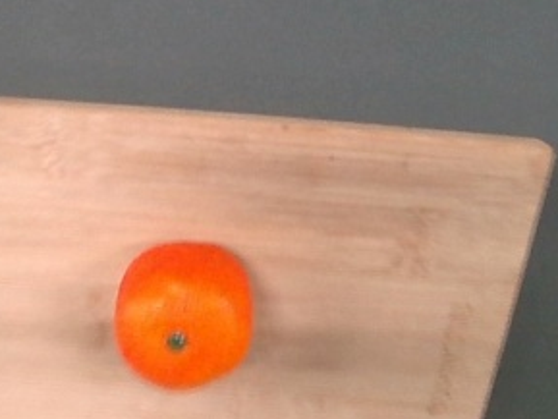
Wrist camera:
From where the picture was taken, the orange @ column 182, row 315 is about 34 centimeters away.
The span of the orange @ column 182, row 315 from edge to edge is 6 centimeters.
